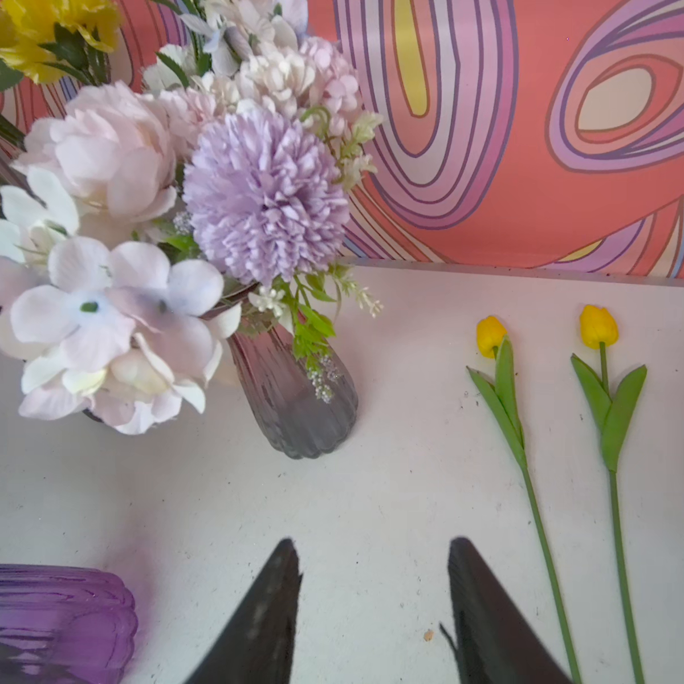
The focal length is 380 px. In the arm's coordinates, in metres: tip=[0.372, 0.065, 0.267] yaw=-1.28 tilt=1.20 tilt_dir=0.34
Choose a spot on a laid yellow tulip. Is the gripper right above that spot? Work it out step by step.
Laid yellow tulip: at (490, 329)
Where the gripper would land: (418, 660)
Offset right in the picture ≈ 0.102 m
Offset up in the picture ≈ 0.272 m
Picture right, in the arm's axes = (cos(yaw), sin(yaw)) = (cos(-1.28), sin(-1.28)) = (0.287, -0.958)
Picture up, in the arm's axes = (-sin(yaw), cos(yaw)) = (0.958, 0.287)
Move = offset right × picture right + offset up × picture up = 0.102 × (0.287, -0.958) + 0.272 × (0.958, 0.287) = (0.290, -0.020) m
Goal = tip + move = (0.372, 0.065) + (0.290, -0.020) = (0.662, 0.045) m
Distance to move = √(0.290² + (-0.020)²) = 0.291 m
Lined up (within 0.02 m)? 0.291 ≥ 0.02, so no
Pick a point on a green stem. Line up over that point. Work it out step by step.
Green stem: at (615, 516)
Where the gripper would land: (418, 660)
Offset right in the picture ≈ 0.170 m
Offset up in the picture ≈ 0.086 m
Picture right, in the arm's axes = (cos(yaw), sin(yaw)) = (cos(-1.28), sin(-1.28)) = (0.287, -0.958)
Picture up, in the arm's axes = (-sin(yaw), cos(yaw)) = (0.958, 0.287)
Move = offset right × picture right + offset up × picture up = 0.170 × (0.287, -0.958) + 0.086 × (0.958, 0.287) = (0.131, -0.138) m
Goal = tip + move = (0.372, 0.065) + (0.131, -0.138) = (0.503, -0.073) m
Distance to move = √(0.131² + (-0.138)²) = 0.190 m
Lined up to begin with (within 0.02 m)? 0.190 ≥ 0.02, so no
